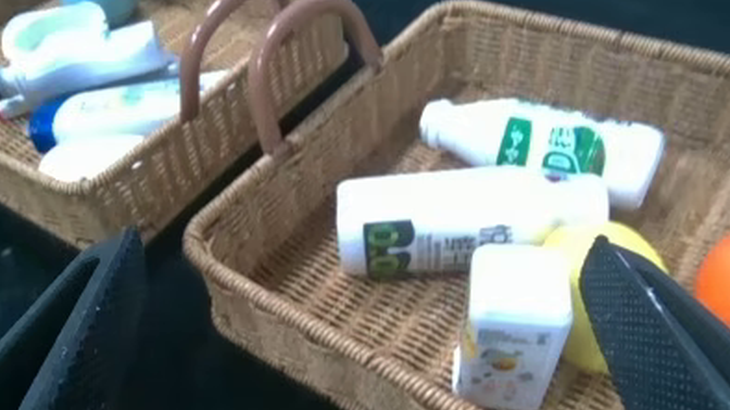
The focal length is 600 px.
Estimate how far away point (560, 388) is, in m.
0.316
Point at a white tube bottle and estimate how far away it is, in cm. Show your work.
Pixel: (521, 134)
Endpoints: (426, 105), (654, 173)
Apparent size = √((654 - 426)² + (173 - 105)²) = 238 px
True size ≈ 14.6 cm
Depth = focal length · true size / apparent size = 600 · 14.6 / 238 = 36.8 cm
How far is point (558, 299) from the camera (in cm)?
24.8
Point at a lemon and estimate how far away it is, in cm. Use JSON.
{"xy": [571, 238], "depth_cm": 30.2}
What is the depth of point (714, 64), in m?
0.374
